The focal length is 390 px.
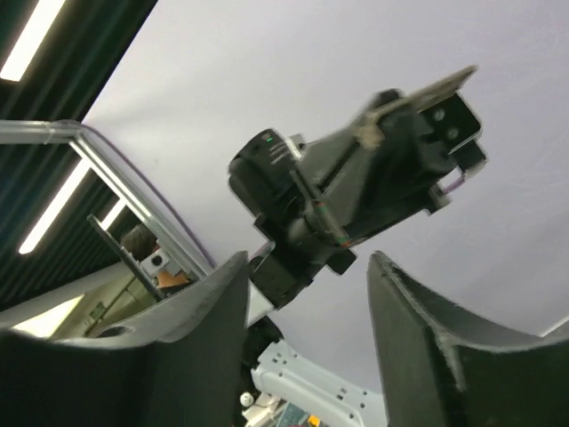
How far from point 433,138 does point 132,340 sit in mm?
245

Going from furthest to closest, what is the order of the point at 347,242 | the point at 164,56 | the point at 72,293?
the point at 72,293 → the point at 164,56 → the point at 347,242

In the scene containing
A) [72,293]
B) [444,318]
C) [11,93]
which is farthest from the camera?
[72,293]

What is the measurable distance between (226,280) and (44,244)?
165.52 inches

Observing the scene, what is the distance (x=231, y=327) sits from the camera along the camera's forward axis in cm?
11.1

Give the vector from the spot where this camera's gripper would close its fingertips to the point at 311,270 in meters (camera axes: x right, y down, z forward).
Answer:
(0.017, 0.038, 0.220)

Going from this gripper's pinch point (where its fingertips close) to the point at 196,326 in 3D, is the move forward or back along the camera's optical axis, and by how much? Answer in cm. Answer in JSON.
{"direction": "back", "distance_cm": 6.9}

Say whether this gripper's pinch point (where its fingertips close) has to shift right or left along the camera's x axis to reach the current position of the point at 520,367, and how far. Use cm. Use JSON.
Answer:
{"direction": "right", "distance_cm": 1.8}

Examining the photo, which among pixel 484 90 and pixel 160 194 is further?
pixel 160 194

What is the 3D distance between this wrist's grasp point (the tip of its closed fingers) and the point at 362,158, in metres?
0.064

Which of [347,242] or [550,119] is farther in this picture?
[550,119]

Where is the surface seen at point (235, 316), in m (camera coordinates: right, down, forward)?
(-0.014, 0.030, 0.114)

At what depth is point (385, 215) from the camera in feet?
0.776

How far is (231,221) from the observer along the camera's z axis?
0.820m

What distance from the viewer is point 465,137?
11.09 inches

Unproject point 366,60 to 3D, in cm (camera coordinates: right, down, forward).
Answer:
(14.7, -27.3, 67.3)

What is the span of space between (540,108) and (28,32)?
7.726 feet

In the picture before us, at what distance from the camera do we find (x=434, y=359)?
0.064 metres

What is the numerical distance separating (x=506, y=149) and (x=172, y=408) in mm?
703

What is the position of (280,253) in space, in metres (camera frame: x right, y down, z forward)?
(-0.003, 0.037, 0.356)

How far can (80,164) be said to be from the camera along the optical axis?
10.938ft

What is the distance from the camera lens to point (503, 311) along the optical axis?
67.8 cm

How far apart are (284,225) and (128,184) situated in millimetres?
620

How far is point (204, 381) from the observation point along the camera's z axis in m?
0.083

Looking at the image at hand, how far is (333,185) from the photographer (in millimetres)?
212

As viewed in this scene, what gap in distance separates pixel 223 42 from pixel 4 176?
276.2cm
